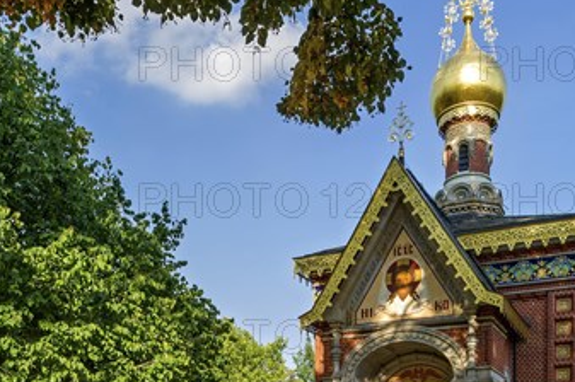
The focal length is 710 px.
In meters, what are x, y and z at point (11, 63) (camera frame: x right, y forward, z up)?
(-6.70, 17.74, 3.06)

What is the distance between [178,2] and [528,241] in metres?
19.4

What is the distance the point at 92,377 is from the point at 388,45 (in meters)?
8.59

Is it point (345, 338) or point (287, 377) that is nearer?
point (345, 338)

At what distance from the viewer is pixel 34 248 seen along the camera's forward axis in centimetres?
1347

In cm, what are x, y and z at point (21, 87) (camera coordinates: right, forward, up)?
(-625, 1713, 240)

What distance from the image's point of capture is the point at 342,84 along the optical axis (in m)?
7.81

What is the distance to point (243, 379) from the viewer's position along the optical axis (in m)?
33.2

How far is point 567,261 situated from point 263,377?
1625 cm

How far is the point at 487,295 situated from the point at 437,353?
303cm

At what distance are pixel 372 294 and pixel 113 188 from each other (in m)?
9.42

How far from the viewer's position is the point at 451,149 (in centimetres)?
3457

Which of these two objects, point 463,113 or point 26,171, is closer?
point 26,171

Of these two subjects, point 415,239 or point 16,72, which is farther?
point 415,239

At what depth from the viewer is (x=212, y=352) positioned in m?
18.7

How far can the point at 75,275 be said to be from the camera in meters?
13.7

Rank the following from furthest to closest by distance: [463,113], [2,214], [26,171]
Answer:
[463,113]
[26,171]
[2,214]

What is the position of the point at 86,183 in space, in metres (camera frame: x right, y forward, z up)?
(-4.89, 17.48, 0.17)

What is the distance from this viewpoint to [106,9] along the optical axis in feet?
24.6

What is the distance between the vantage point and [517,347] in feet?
79.4

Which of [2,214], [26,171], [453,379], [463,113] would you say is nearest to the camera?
[2,214]

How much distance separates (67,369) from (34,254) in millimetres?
2268

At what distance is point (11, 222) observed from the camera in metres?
13.3
